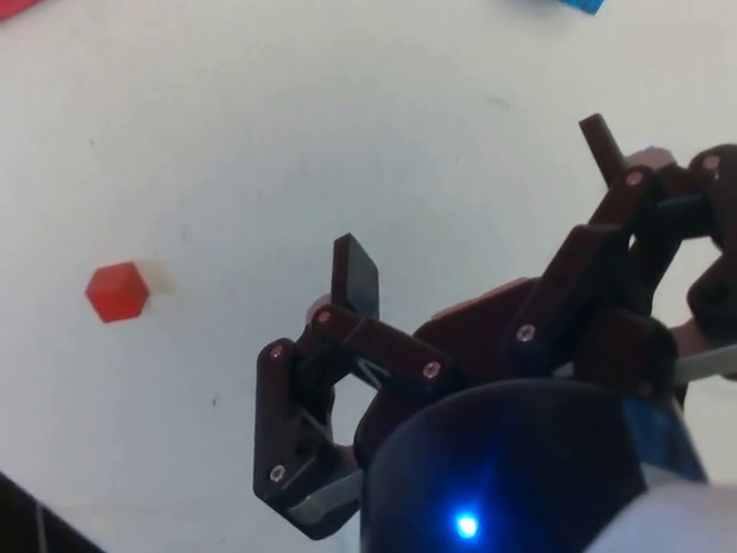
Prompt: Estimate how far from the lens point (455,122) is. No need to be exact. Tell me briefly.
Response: Somewhere near 44 centimetres.

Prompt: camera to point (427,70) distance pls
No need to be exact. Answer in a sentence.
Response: Its depth is about 42 centimetres.

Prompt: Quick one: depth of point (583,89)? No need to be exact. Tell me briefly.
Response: 43 centimetres from the camera.

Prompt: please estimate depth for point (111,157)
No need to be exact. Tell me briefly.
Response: Depth: 45 centimetres.

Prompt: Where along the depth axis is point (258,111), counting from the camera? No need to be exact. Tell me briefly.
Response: Estimated at 44 centimetres.

